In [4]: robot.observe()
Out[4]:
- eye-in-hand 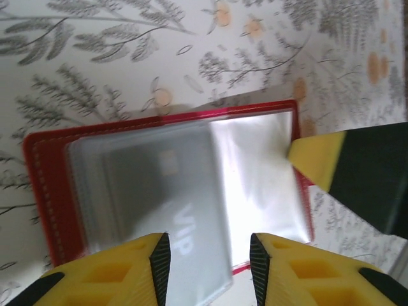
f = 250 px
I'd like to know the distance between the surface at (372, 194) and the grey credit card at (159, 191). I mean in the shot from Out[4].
The actual distance between the surface at (372, 194) and the grey credit card at (159, 191) is close to 4.2 inches.

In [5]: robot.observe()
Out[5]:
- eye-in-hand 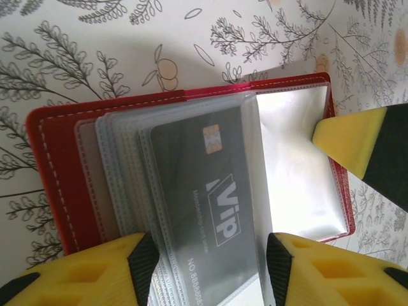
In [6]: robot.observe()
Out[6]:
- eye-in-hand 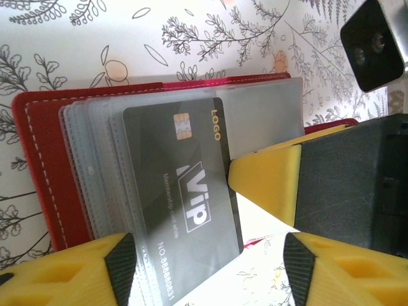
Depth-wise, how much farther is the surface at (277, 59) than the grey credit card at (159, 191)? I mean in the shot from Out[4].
The range offset of the surface at (277, 59) beyond the grey credit card at (159, 191) is 2.8 inches.

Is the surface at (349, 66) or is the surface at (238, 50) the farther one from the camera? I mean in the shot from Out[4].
Of the pair the surface at (349, 66) and the surface at (238, 50), the one farther out is the surface at (349, 66).

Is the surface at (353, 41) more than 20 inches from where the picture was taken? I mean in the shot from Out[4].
nope

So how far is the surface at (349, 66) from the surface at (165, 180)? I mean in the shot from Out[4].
The 3D distance between the surface at (349, 66) and the surface at (165, 180) comes to 9.9 inches.

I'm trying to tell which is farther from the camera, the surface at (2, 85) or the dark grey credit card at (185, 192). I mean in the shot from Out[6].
Given the surface at (2, 85) and the dark grey credit card at (185, 192), the farther one from the lens is the dark grey credit card at (185, 192).

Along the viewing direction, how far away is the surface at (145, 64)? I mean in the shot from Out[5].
Measured from the camera, the surface at (145, 64) is 3.9 inches away.

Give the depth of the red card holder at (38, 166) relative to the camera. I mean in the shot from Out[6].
The camera sees the red card holder at (38, 166) at a depth of 3.1 inches.

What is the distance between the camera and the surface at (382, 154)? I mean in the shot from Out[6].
From the lens, the surface at (382, 154) is about 3.8 inches away.

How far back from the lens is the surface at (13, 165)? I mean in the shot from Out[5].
The range from the camera to the surface at (13, 165) is 3.0 inches.

